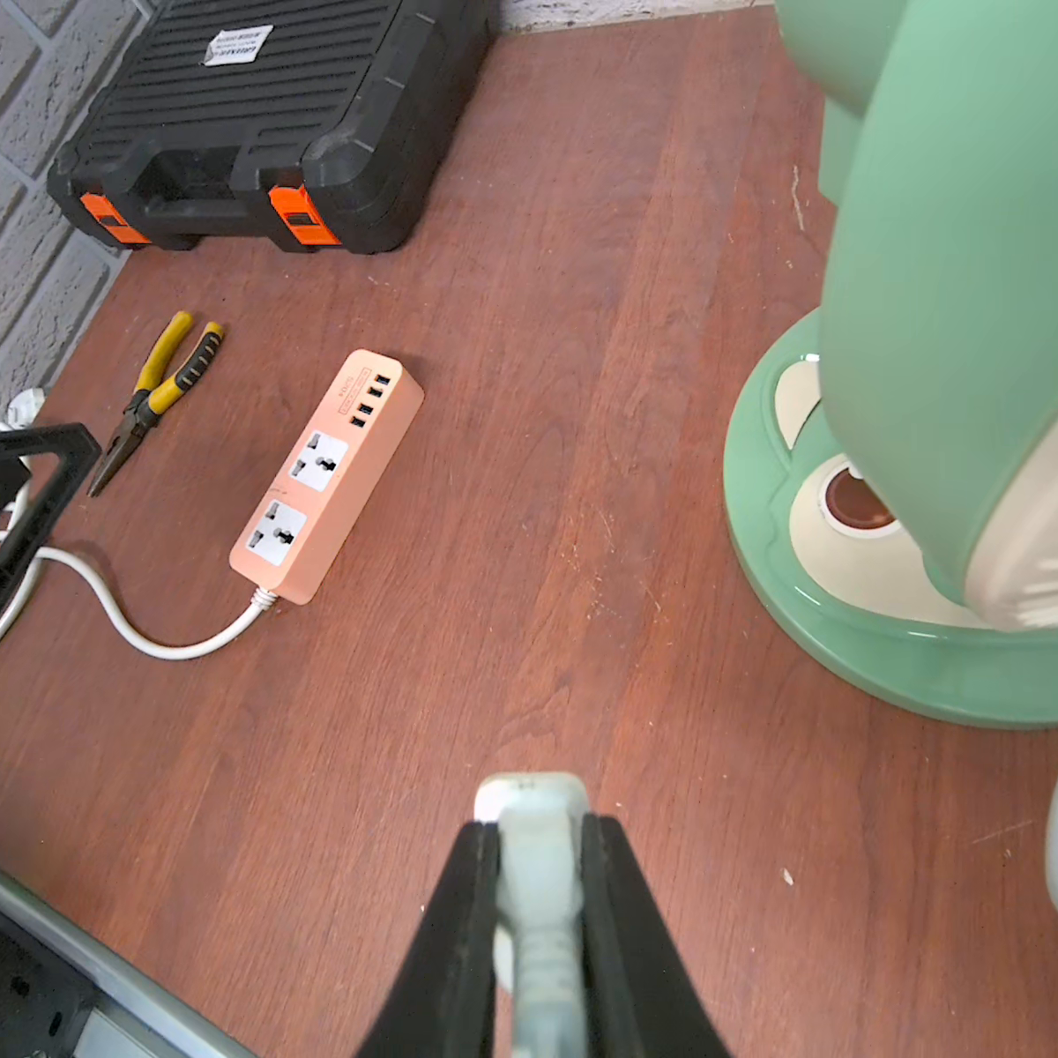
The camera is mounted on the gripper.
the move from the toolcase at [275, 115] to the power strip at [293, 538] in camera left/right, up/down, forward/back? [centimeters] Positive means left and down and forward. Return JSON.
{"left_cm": -6, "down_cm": 31, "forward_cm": -10}
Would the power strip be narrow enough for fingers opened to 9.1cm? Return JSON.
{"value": true}
